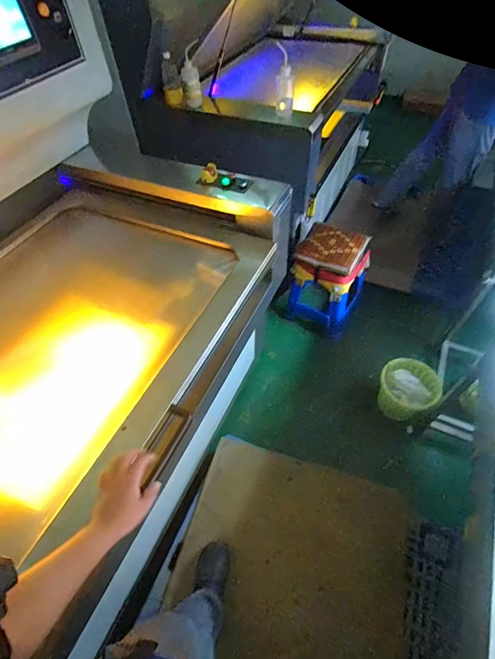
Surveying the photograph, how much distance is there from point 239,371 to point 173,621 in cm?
91.5

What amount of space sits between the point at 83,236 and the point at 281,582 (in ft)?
4.753

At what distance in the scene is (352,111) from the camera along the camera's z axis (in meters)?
2.248

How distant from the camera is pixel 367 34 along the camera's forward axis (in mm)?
2186

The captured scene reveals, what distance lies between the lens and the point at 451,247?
205.2 centimetres

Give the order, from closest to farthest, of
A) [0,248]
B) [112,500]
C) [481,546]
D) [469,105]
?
[112,500] → [481,546] → [0,248] → [469,105]

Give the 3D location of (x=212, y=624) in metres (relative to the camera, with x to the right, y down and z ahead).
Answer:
(-0.102, 0.851, 0.986)

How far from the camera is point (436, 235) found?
211.2cm

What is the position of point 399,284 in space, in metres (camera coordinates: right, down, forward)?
(1.045, -0.312, 2.351)

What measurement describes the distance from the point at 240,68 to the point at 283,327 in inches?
70.49

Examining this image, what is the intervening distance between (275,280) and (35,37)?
0.980m

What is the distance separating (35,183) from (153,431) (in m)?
1.053

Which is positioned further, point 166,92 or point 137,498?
point 166,92

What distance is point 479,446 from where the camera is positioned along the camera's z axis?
0.983 m

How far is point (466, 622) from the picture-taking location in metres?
0.779

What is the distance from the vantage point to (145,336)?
4.043 ft

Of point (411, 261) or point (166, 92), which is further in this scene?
point (411, 261)

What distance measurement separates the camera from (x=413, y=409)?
1584 mm

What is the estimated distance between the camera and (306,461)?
1.436 meters

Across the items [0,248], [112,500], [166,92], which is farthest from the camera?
[166,92]

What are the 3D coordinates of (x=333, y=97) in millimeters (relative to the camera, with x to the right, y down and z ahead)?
(442, -1186, 1749)

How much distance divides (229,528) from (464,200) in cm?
209.7
